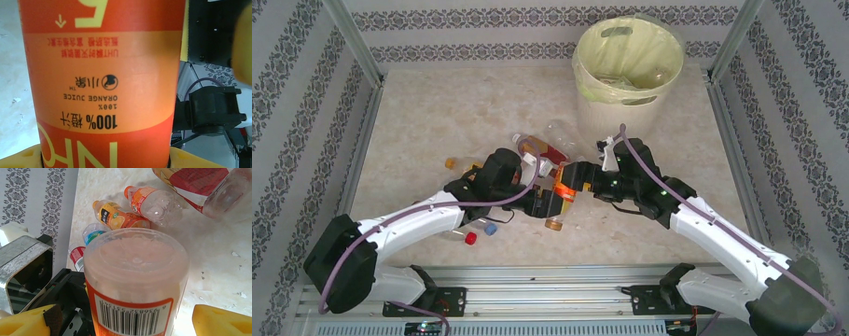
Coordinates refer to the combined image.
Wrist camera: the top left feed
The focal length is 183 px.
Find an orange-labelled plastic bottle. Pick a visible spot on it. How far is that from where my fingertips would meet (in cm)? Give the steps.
Where the fingertips would meet: at (106, 157), depth ≈ 9.4 cm
Orange-labelled plastic bottle: at (103, 70), depth ≈ 4.8 cm
Ahead = object depth - fingertip depth = 4.8 - 9.4 = -4.6 cm
Right of the fingertips ≈ -0.1 cm
Down from the fingertips ≈ -3.9 cm
Total distance = √(ahead² + right² + down²) = √((-4.6)² + (-0.1)² + (-3.9)²) = 6.0 cm
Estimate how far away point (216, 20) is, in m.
0.127
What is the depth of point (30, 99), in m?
0.225
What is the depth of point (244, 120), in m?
0.298
